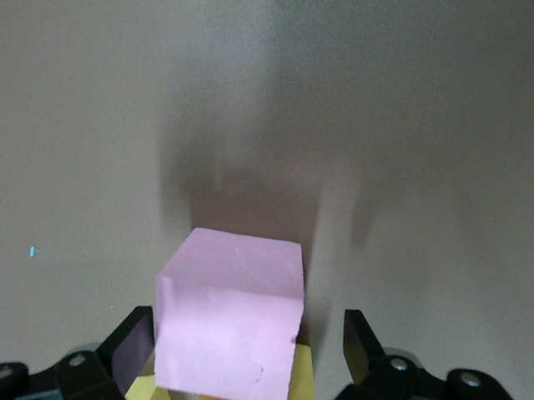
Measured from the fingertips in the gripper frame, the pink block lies 0.6 centimeters to the left, 2.9 centimeters up and 2.7 centimeters back.
